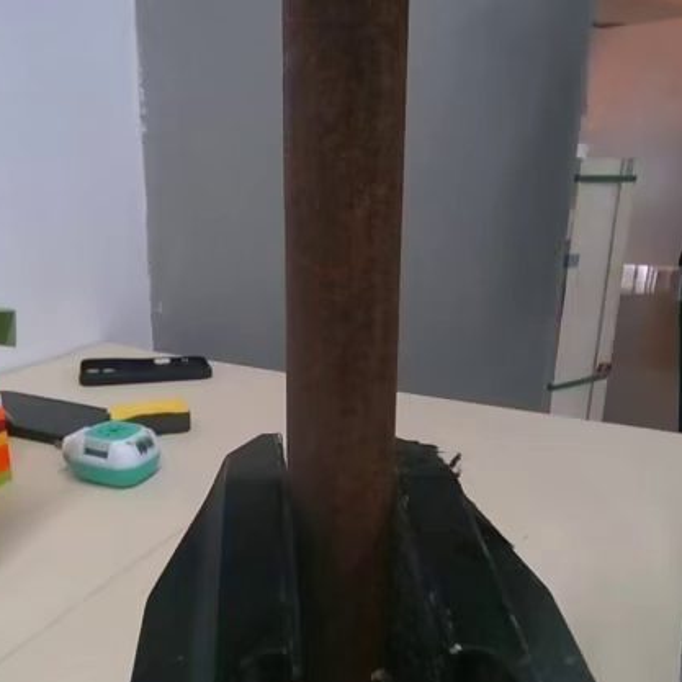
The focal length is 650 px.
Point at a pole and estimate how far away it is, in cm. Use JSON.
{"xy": [344, 44], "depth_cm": 6.1}
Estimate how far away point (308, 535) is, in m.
0.072
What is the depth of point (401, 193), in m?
0.067
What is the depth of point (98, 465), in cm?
42.6
